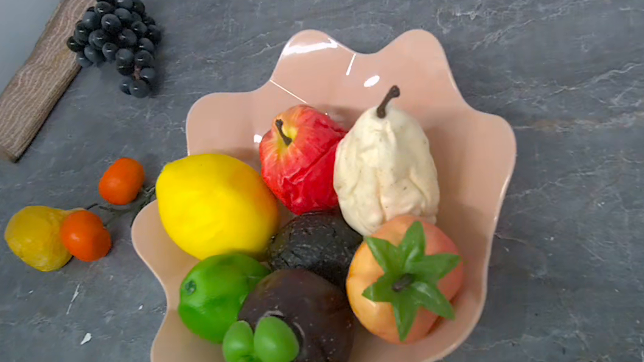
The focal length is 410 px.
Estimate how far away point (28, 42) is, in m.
0.63
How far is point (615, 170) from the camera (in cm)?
26.4
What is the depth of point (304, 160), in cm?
25.4
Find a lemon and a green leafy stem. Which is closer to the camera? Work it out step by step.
Lemon: pixel (215, 199), depth ≈ 25.4 cm
Green leafy stem: pixel (263, 349), depth ≈ 18.6 cm
Comparison: 18.6 < 25.4
Closer: green leafy stem
